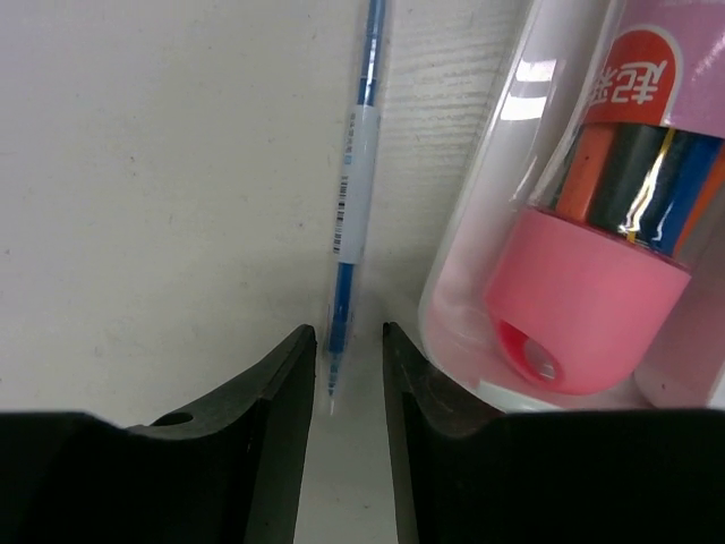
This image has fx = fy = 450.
### Which object has the greater depth, the blue pen at (x=360, y=170) or the pink cap at (x=589, y=295)?
the blue pen

### Which object has the greater depth, point (x=519, y=166) or point (x=36, y=341)?
point (x=36, y=341)

### Which object has the greater depth, point (x=163, y=215) or point (x=627, y=351)?
point (x=163, y=215)

### Is distance camera to point (x=321, y=347) smaller than 7 cm? Return a boolean.
false

### How far off is point (x=36, y=79) from whoever took this picture?
15.6 cm

### Now find how far point (x=36, y=341) is from the pink cap at (x=589, y=295).
19.2 cm

### How far into the scene is point (x=376, y=414), counting from the camera?
15.5 cm

